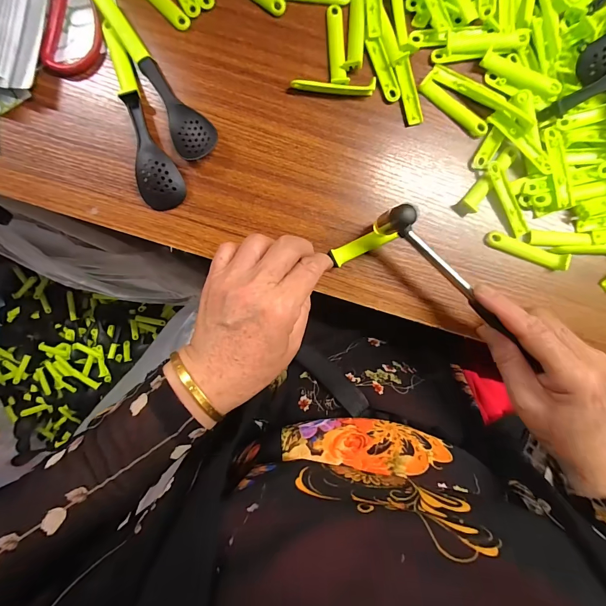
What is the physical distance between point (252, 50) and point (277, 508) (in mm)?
367

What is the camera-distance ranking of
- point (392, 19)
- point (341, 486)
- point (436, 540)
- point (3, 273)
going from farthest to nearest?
point (3, 273)
point (392, 19)
point (341, 486)
point (436, 540)

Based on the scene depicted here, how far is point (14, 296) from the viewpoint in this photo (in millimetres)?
893

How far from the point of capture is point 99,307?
881 mm

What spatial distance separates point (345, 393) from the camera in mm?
339

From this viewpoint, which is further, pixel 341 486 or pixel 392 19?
pixel 392 19

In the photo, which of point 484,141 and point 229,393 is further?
point 484,141

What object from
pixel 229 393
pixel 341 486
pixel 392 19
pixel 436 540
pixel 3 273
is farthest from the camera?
pixel 3 273

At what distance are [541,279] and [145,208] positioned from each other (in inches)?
15.28

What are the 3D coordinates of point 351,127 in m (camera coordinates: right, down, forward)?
(0.046, -0.167, 0.306)

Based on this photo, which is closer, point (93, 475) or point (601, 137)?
point (93, 475)

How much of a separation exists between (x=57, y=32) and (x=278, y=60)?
0.667 ft

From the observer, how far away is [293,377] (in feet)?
1.195

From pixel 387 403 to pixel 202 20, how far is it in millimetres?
406

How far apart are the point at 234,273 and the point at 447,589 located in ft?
0.720

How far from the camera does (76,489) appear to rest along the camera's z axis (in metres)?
0.238

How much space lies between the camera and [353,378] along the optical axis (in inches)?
13.87

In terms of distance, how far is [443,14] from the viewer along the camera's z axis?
28.3cm

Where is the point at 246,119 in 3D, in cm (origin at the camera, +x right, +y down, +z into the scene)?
(-5.3, -17.4, 30.5)

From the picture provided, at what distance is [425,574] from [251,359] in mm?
153

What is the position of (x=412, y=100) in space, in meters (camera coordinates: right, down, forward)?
(0.103, -0.191, 0.301)

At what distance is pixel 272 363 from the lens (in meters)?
0.258

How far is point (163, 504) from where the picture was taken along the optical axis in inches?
9.37
